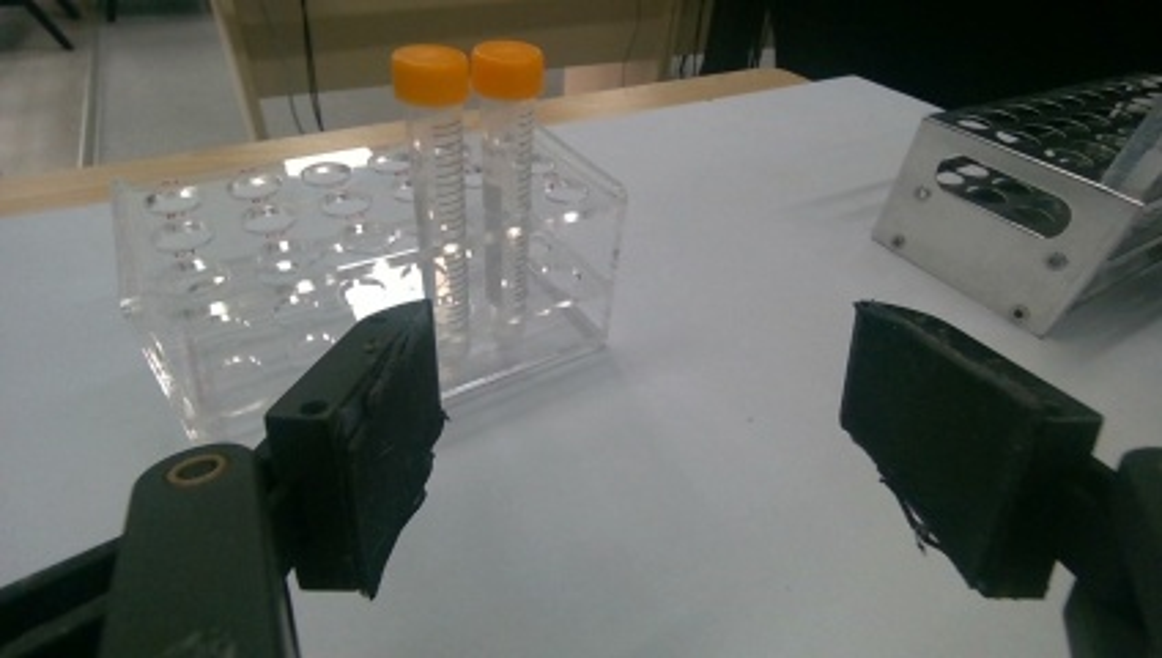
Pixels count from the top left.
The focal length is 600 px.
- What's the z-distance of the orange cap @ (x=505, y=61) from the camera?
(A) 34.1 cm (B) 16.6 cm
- B
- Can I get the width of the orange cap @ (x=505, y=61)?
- 1.9 cm
